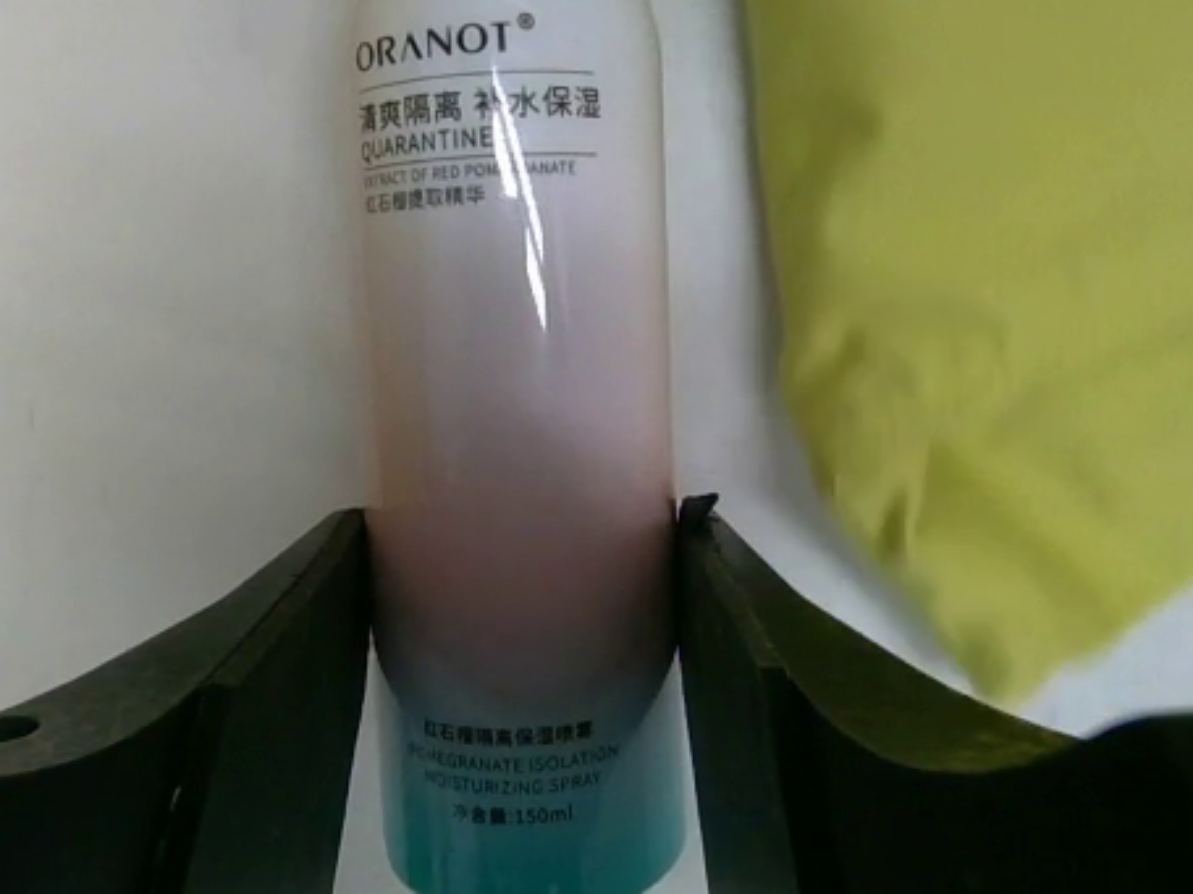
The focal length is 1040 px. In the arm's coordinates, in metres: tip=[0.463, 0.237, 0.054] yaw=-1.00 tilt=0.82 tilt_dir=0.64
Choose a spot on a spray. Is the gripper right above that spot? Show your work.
Spray: at (507, 365)
Spot straight below the gripper: (527, 531)
Gap right in the image ≈ 0.000 m
Gap up in the image ≈ 0.025 m
Image right, in the arm's axes = (cos(yaw), sin(yaw)) = (cos(-1.00), sin(-1.00)) = (0.540, -0.841)
Image up, in the arm's axes = (-sin(yaw), cos(yaw)) = (0.841, 0.540)
Move = gap right × image right + gap up × image up = 0.000 × (0.540, -0.841) + 0.025 × (0.841, 0.540) = (0.021, 0.014) m
Goal = tip + move = (0.463, 0.237) + (0.021, 0.014) = (0.484, 0.251) m
Distance to move = √(0.021² + 0.014²) = 0.025 m
Lined up (within 0.02 m)? 0.025 ≥ 0.02, so no
